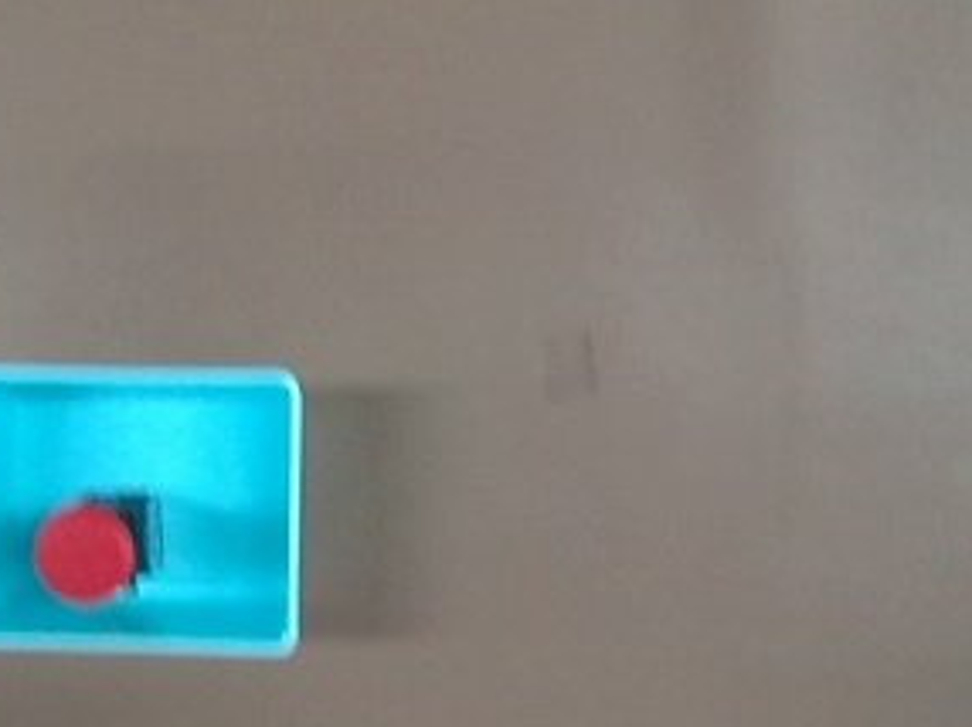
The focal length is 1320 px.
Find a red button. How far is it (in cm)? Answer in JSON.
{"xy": [86, 545], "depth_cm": 50.5}
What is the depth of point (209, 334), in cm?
58.1
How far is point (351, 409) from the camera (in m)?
0.58
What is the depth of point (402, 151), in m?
0.58
